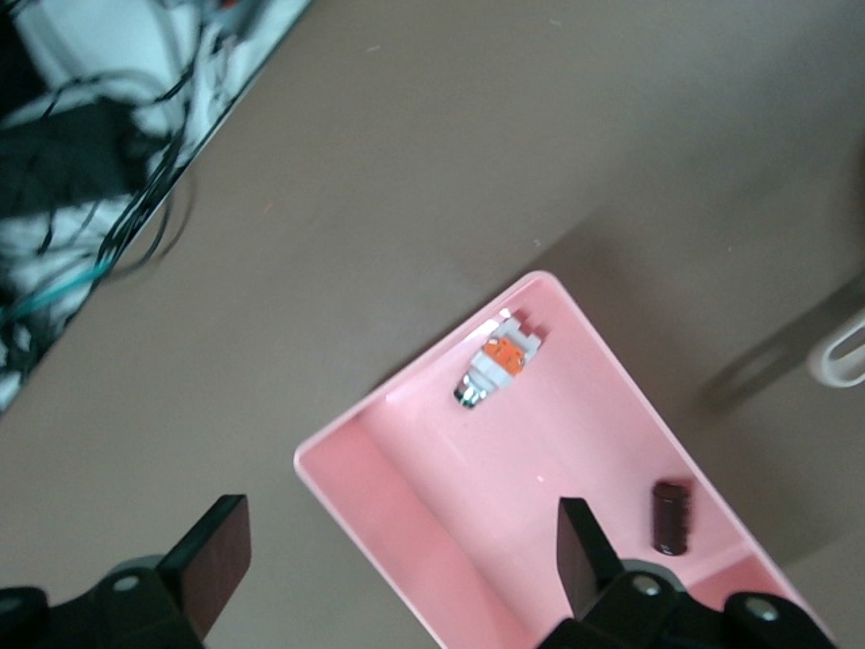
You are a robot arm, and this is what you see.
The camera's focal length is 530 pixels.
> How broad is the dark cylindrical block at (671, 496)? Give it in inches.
1.1 in
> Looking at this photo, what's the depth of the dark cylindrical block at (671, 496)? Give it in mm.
430 mm
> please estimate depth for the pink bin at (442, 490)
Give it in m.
0.488 m
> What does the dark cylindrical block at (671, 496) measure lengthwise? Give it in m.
0.060 m
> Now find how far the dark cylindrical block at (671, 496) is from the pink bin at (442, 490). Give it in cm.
19.7 cm
